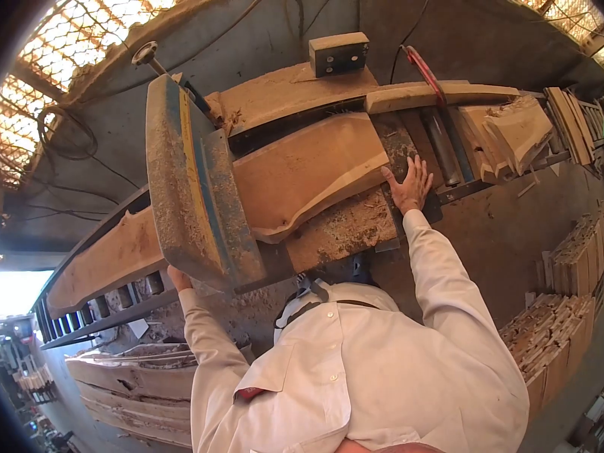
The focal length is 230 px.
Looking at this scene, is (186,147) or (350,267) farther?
(350,267)

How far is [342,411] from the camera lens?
0.172 metres

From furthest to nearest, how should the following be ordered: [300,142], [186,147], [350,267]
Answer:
1. [350,267]
2. [300,142]
3. [186,147]

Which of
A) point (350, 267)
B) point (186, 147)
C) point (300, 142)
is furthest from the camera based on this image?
point (350, 267)

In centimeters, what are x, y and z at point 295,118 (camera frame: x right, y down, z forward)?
(-7.9, -98.1, 194.0)

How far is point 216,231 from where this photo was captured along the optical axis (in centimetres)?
46.2

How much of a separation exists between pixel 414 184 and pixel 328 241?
28.4 cm

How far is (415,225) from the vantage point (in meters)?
0.507

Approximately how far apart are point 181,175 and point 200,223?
9.6 centimetres

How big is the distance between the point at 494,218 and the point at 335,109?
1819mm

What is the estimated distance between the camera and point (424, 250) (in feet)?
1.486

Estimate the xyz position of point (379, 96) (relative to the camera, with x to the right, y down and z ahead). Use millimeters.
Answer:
(208, -372, 554)

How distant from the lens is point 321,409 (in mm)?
185

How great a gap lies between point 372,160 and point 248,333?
4.815 ft

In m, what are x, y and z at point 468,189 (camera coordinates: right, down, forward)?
(0.550, -0.132, 0.620)

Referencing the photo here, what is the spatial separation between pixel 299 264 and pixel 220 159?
1.127 ft

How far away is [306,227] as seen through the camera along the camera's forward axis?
0.635m

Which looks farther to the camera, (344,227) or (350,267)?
(350,267)

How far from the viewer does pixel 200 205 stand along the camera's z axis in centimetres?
42.0

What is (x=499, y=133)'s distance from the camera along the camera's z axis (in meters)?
0.487

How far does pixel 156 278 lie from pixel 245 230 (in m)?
0.488

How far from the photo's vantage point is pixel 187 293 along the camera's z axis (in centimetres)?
53.6
